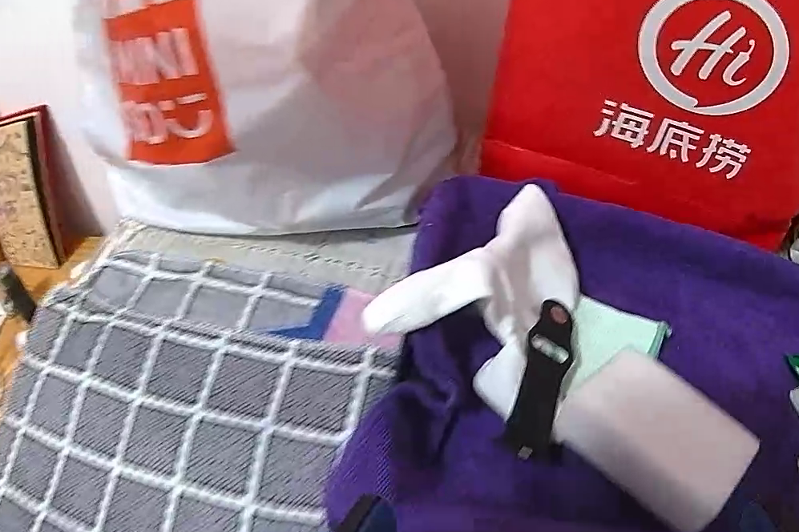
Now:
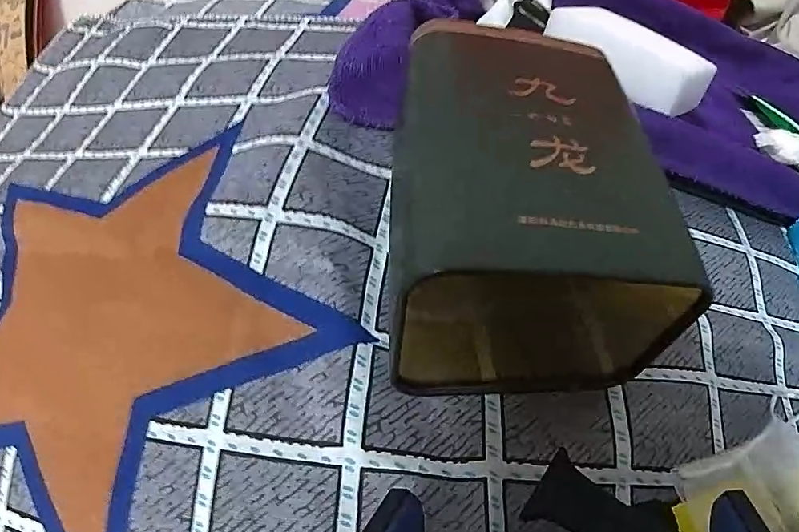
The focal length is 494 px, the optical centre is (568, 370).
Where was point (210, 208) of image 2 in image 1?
out of view
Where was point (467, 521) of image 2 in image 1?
out of view
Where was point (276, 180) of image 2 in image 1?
out of view
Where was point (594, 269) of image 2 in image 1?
out of view
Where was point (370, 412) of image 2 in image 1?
out of view
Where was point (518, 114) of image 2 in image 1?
out of view
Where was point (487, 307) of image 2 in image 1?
out of view
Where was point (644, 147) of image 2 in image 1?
out of view
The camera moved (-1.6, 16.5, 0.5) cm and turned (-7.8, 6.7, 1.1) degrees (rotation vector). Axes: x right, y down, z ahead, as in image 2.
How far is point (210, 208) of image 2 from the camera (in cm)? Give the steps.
Match in image 1: out of view, so can't triangulate
Depth ≈ 13.6 cm
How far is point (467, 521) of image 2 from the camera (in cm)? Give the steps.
Match in image 1: out of view, so can't triangulate
Depth ≈ 13.2 cm
